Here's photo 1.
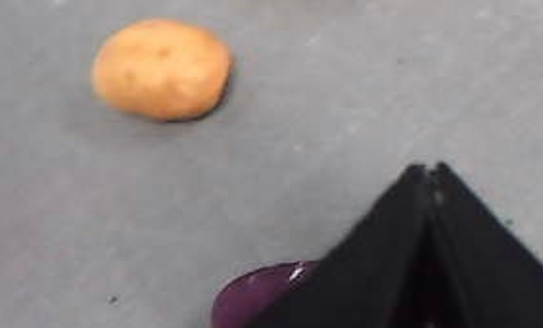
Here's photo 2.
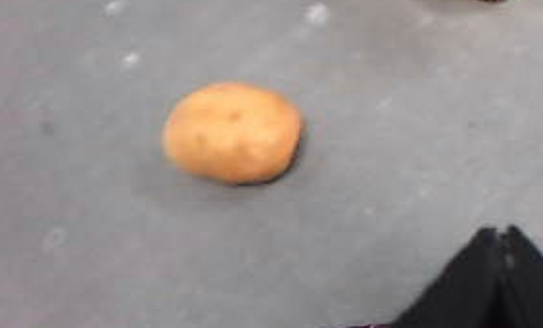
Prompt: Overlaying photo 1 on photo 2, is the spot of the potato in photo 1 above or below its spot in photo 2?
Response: Above.

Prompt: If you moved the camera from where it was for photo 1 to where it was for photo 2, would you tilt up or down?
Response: Up.

